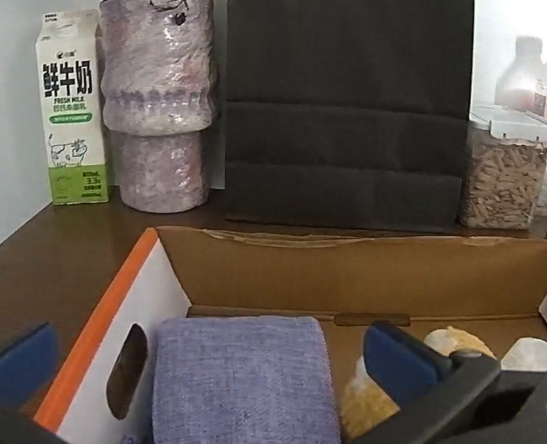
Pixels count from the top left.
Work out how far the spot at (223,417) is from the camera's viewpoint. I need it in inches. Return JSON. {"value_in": 8.3}
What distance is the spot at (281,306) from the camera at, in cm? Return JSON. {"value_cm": 36.0}
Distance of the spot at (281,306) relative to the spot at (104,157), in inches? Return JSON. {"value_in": 12.3}
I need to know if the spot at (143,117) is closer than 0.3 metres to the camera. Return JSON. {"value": false}
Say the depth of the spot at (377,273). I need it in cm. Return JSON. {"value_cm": 34.5}
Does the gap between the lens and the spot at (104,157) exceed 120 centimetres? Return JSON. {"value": false}
